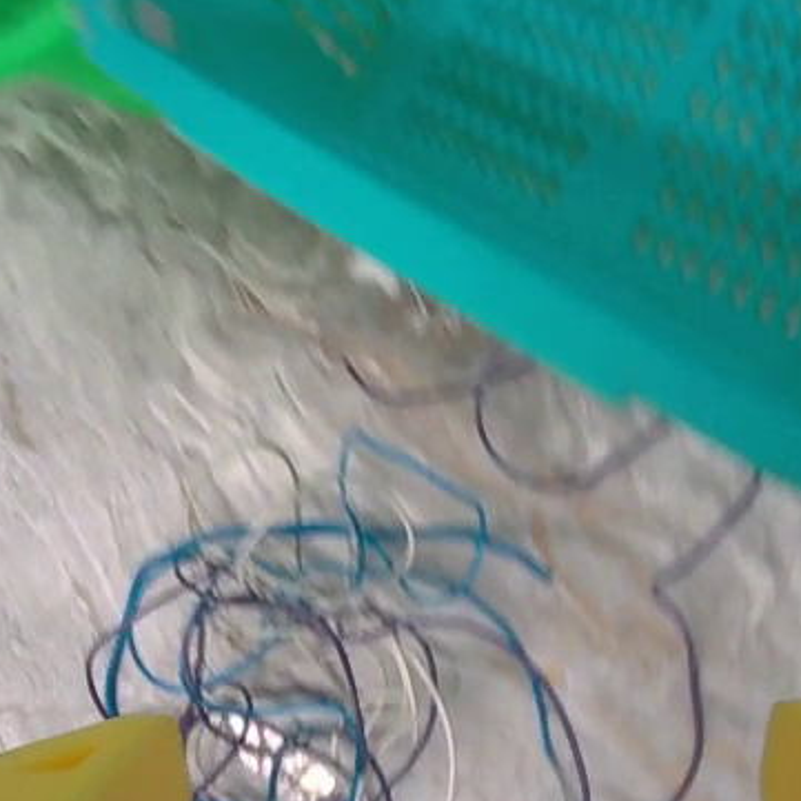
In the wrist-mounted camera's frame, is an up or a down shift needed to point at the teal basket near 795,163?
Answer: up
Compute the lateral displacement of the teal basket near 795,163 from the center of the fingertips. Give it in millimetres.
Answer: right by 100 millimetres
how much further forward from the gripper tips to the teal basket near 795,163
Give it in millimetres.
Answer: 201 millimetres
